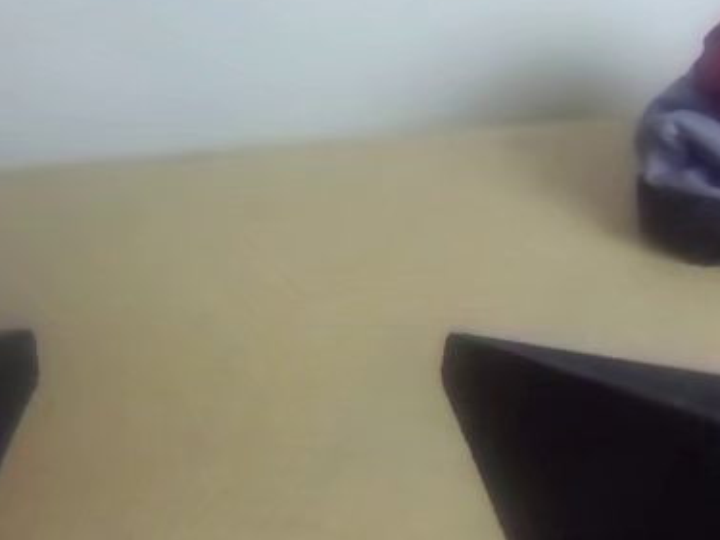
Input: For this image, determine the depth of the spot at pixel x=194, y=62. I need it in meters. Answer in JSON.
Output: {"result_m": 0.711}
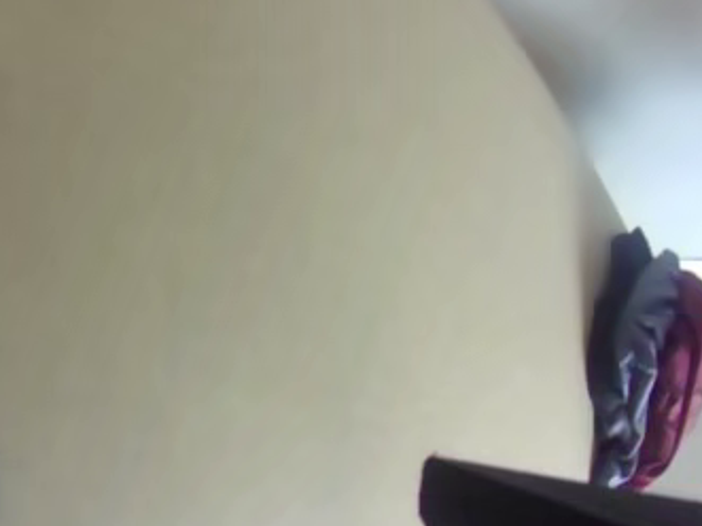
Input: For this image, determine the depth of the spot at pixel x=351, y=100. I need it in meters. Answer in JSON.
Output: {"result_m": 0.385}
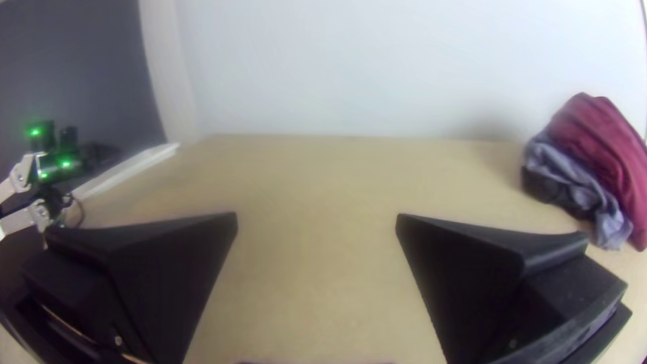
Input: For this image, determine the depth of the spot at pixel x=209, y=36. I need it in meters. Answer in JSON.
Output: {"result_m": 0.887}
